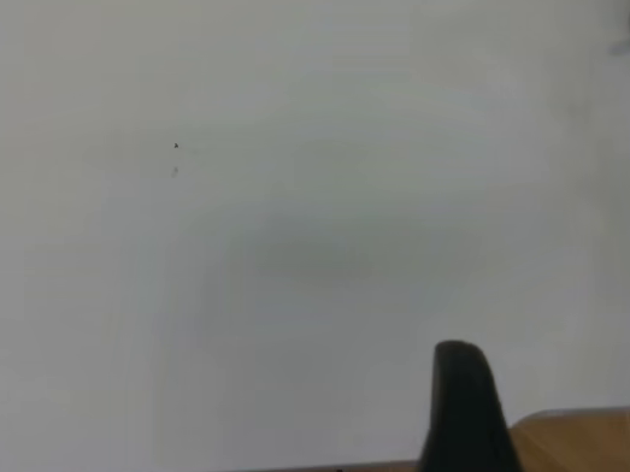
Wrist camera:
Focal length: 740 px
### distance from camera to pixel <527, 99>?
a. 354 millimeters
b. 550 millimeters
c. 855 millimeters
b. 550 millimeters

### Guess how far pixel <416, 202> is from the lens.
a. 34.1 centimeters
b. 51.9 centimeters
b. 51.9 centimeters

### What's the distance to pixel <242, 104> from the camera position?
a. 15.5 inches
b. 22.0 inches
b. 22.0 inches

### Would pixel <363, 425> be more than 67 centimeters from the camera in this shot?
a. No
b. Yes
a. No

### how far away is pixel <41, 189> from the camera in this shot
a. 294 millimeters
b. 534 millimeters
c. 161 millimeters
b. 534 millimeters

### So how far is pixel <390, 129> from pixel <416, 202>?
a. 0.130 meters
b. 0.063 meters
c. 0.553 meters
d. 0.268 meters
b. 0.063 meters

